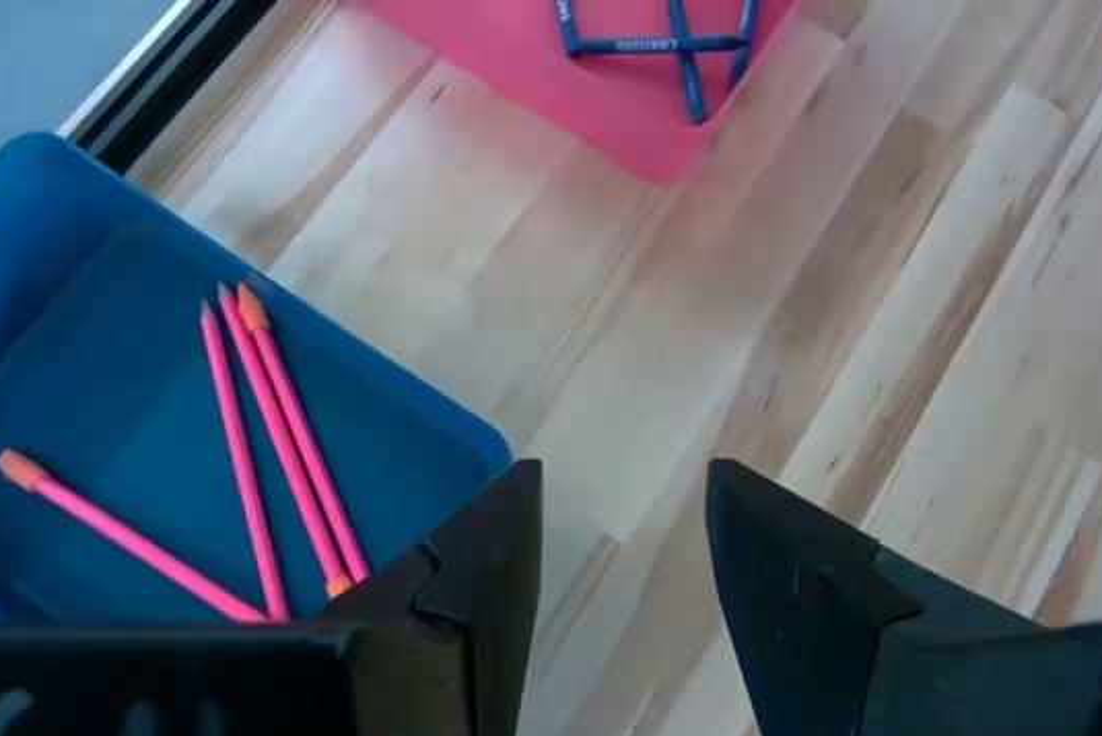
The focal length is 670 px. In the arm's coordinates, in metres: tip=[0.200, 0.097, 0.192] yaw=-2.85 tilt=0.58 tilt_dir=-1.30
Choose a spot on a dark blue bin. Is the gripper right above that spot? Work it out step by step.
Dark blue bin: at (64, 275)
Where the gripper would land: (592, 520)
Offset right in the picture ≈ -0.261 m
Offset up in the picture ≈ 0.118 m
Picture right, in the arm's axes = (cos(yaw), sin(yaw)) = (cos(-2.85), sin(-2.85)) = (-0.958, -0.287)
Picture up, in the arm's axes = (-sin(yaw), cos(yaw)) = (0.287, -0.958)
Move = offset right × picture right + offset up × picture up = -0.261 × (-0.958, -0.287) + 0.118 × (0.287, -0.958) = (0.284, -0.038) m
Target = tip + move = (0.200, 0.097) + (0.284, -0.038) = (0.484, 0.059) m
Distance to move = √(0.284² + (-0.038)²) = 0.287 m
Lined up (within 0.02 m)? 0.287 ≥ 0.02, so no
